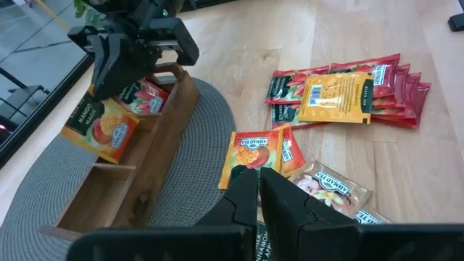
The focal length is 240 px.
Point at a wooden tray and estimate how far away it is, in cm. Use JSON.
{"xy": [90, 207], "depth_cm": 27.6}
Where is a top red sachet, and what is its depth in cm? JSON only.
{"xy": [286, 91], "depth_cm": 31.0}
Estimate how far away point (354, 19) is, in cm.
36.6
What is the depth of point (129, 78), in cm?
27.4
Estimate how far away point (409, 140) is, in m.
0.23
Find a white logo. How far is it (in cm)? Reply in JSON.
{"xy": [330, 184], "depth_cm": 22.1}
